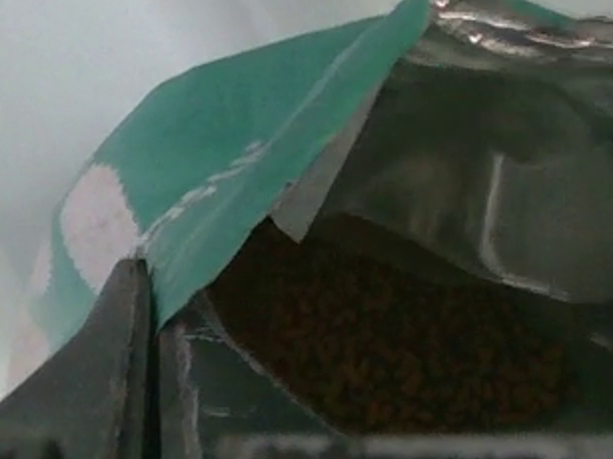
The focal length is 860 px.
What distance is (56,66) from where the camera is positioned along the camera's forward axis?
1.657ft

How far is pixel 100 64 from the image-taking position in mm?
500

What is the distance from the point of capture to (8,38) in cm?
51.1

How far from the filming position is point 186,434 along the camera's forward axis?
78mm

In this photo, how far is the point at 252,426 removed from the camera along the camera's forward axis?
3.21 inches

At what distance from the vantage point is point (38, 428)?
0.077 m

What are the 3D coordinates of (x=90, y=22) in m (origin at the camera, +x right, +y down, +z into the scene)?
(-0.131, -0.125, 0.501)

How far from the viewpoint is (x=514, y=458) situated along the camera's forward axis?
0.036m

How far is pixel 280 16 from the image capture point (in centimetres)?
48.0

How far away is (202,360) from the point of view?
0.323 feet

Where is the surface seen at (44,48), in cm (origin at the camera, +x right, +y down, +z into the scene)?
(-16.1, -11.1, 50.6)
